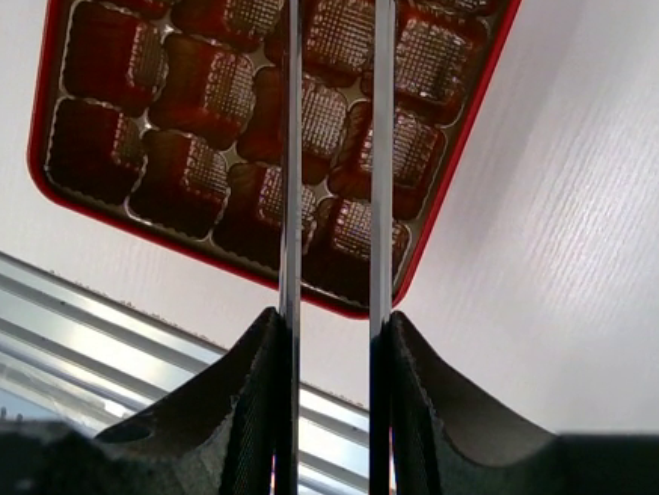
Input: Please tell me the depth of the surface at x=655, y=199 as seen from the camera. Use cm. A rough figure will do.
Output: 27 cm
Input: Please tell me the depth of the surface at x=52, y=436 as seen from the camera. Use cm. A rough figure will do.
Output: 4 cm
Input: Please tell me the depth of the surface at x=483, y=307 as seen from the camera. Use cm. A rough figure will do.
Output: 30 cm
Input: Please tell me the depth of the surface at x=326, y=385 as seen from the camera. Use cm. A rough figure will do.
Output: 34 cm
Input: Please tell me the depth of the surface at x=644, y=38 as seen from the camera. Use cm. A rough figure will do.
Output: 25 cm
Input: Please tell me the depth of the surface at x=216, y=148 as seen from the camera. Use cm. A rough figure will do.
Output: 29 cm
